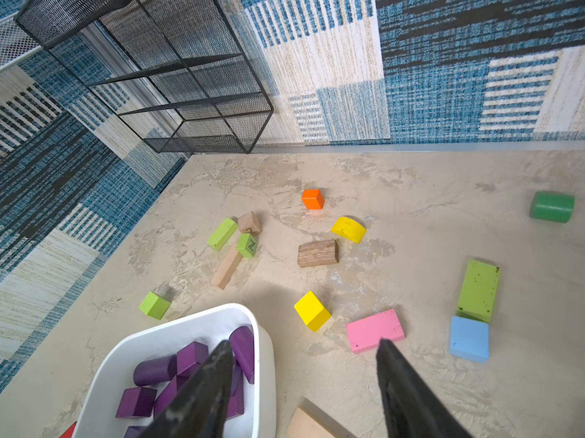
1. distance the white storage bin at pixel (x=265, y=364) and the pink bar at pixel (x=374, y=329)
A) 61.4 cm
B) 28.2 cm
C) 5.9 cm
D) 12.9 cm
D) 12.9 cm
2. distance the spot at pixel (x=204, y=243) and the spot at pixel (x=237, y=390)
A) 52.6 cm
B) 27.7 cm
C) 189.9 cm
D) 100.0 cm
B) 27.7 cm
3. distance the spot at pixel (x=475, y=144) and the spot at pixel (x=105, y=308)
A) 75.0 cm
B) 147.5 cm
A) 75.0 cm
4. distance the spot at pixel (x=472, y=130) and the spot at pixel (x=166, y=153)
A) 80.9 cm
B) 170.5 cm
A) 80.9 cm
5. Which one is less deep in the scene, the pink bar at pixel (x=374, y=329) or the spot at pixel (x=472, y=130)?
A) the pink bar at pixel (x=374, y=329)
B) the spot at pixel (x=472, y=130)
A) the pink bar at pixel (x=374, y=329)
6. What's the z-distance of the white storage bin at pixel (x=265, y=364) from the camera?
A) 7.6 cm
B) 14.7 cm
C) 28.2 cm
C) 28.2 cm
